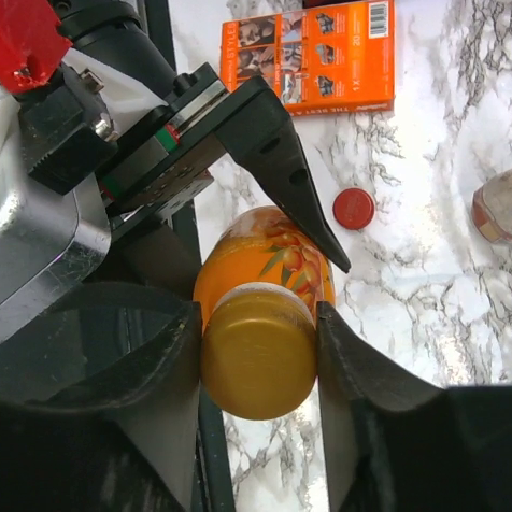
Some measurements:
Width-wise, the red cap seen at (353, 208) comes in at 4.0 cm.
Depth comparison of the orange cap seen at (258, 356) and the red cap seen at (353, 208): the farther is the red cap.
